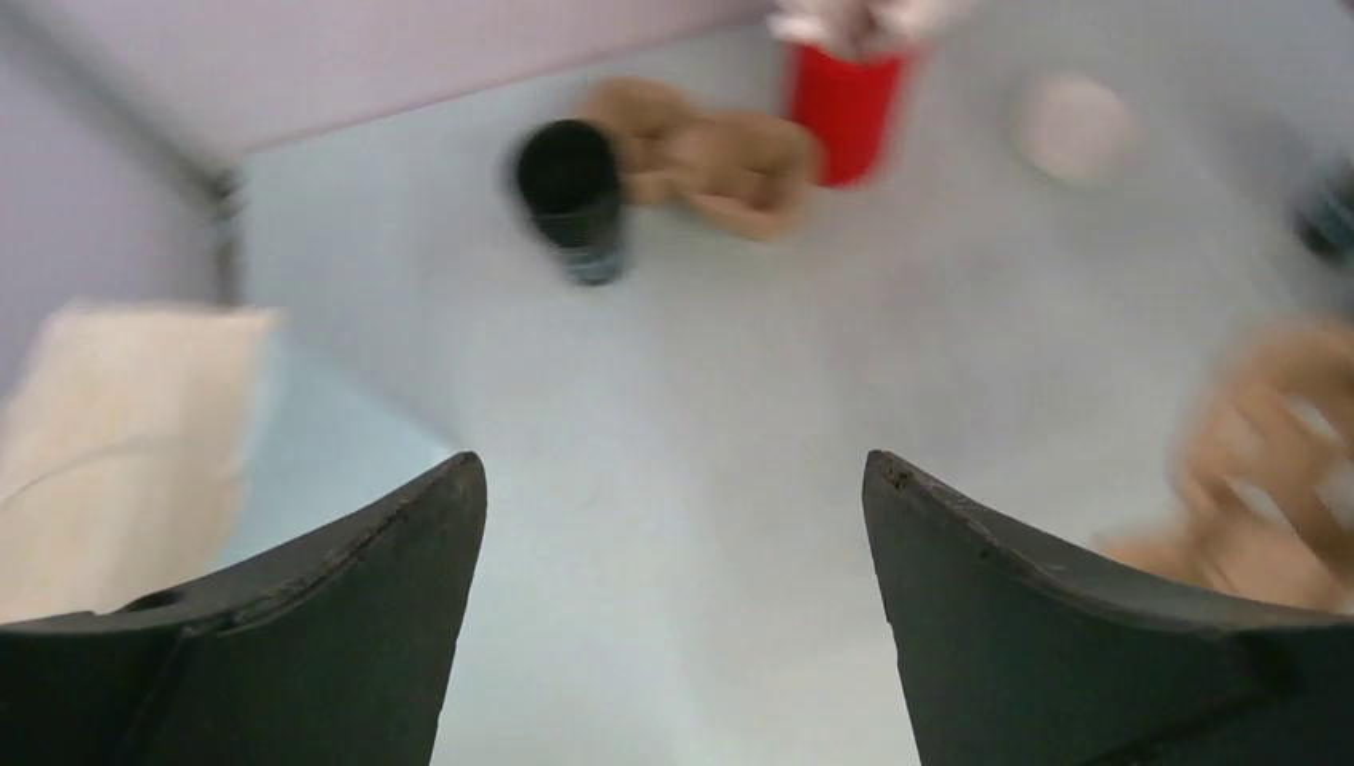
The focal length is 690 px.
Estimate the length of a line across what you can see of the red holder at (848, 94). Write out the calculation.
True size ≈ 9.9 cm
Edge pixels: (789, 114), (901, 119)
Apparent size = √((901 − 789)² + (119 − 114)²) = 112 px
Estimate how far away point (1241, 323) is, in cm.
56.6
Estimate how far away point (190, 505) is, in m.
0.336
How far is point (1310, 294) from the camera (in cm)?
57.0
